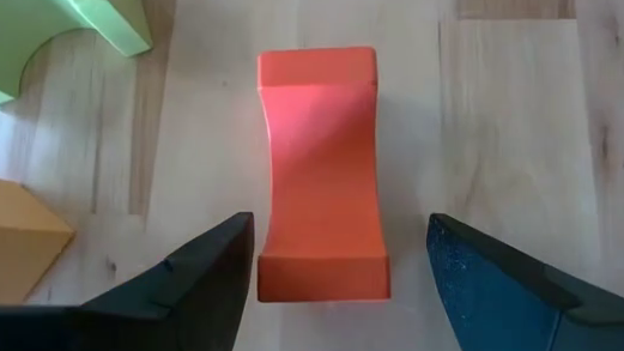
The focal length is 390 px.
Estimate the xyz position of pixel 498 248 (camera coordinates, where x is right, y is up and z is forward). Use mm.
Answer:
(40, -16, 84)

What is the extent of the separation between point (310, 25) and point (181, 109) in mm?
51

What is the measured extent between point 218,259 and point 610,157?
0.372 feet

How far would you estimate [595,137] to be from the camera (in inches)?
4.46

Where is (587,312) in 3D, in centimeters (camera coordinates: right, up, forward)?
(4.2, -2.1, 5.9)

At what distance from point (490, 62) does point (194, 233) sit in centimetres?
10.6

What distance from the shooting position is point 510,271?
2.86 inches

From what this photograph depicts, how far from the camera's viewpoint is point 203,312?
0.067 meters

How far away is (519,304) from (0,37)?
161 millimetres

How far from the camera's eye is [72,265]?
12.0 cm

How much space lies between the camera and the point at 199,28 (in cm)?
13.1

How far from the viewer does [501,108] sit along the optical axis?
0.385 feet

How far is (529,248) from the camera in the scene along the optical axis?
109mm

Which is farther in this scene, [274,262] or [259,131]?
[259,131]

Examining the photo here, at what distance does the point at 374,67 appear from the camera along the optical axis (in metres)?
0.092

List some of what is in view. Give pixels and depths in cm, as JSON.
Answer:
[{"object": "green arch block", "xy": [24, 6], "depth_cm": 11.8}]

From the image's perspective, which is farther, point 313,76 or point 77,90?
point 77,90

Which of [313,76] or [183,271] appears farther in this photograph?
[313,76]
